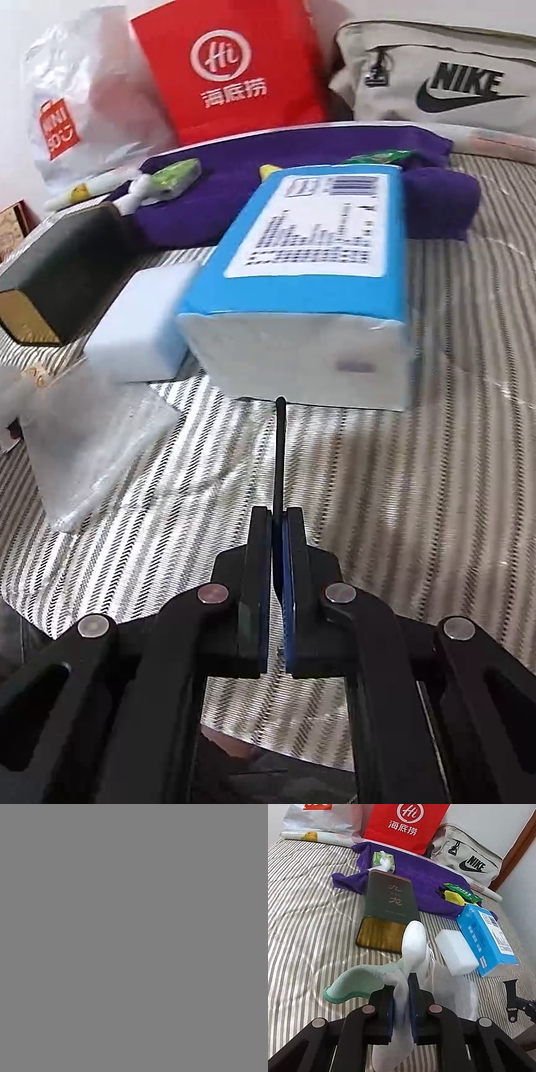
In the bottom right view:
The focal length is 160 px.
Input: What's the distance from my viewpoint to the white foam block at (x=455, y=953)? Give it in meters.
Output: Its depth is about 0.249 metres.
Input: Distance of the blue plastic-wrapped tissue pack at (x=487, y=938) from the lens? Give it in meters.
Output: Looks like 0.276 metres.
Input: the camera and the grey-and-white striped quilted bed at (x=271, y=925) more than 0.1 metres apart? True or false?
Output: true
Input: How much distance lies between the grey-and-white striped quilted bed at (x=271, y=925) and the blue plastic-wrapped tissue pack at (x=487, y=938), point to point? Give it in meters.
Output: Looks like 0.365 metres.
